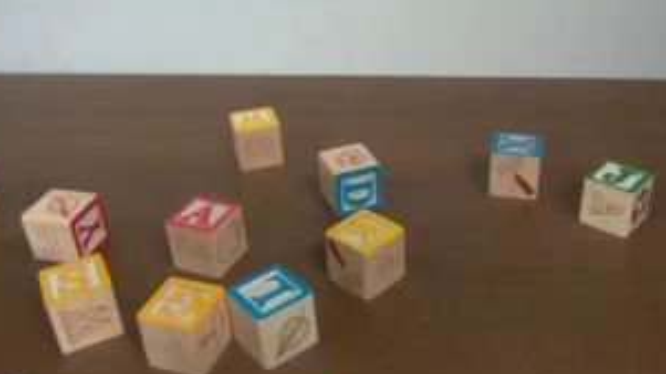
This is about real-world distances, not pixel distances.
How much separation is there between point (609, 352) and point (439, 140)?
0.226m

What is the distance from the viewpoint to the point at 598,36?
58.2cm

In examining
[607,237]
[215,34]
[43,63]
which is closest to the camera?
[607,237]

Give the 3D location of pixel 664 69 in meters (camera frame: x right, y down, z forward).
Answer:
(0.283, -0.100, 0.587)

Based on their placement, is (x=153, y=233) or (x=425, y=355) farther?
(x=153, y=233)

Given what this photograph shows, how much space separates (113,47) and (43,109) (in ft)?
0.286

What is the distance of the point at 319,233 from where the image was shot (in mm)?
434

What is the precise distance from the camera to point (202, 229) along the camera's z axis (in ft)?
1.291

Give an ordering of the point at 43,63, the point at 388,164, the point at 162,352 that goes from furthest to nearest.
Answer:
the point at 43,63
the point at 388,164
the point at 162,352

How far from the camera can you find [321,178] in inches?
18.06

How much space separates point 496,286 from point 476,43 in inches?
11.30

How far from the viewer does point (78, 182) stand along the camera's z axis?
0.504m

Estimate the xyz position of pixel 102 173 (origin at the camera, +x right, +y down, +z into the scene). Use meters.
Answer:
(-0.158, -0.009, 0.511)

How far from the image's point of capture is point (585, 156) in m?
0.488

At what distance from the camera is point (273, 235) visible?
43.5cm

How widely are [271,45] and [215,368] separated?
1.176 ft

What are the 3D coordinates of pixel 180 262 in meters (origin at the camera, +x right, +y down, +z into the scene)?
(-0.083, 0.041, 0.406)

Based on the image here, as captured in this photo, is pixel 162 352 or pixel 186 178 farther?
pixel 186 178

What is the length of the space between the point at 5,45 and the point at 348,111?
33.3cm

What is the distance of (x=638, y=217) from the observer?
41.2cm

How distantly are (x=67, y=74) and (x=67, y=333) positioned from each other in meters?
0.383

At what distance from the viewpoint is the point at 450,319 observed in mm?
360

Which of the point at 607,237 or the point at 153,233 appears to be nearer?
the point at 607,237
